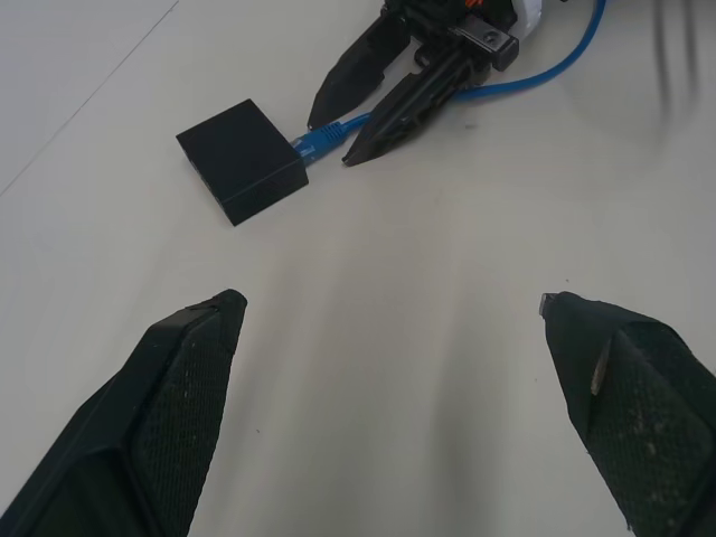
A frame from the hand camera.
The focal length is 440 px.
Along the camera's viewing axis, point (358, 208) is 21.0 centimeters out.
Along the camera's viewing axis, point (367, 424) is 16.2 centimeters out.
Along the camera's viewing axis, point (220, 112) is 22.6 centimeters out.
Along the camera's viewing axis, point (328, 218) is 20.9 centimeters out.
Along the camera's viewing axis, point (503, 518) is 14.3 centimeters out.
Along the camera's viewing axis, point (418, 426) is 16.1 centimeters out.
